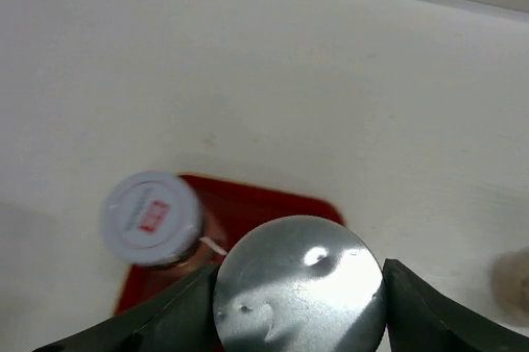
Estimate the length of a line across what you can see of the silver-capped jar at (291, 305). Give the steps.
Actual span ≈ 5.6 cm
Edges: (212, 305), (386, 305)
Span in the image = 386 - 212 = 174 px
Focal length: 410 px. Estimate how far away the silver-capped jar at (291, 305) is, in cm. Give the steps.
Distance from the camera = focal length * actual span / span in the image = 410 * 5.6 / 174 = 13.2 cm
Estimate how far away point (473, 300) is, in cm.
33.8
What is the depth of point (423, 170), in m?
0.372
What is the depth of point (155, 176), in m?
0.265
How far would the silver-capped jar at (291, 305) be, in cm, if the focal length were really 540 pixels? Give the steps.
Distance from the camera = focal length * actual span / span in the image = 540 * 5.6 / 174 = 17.4 cm
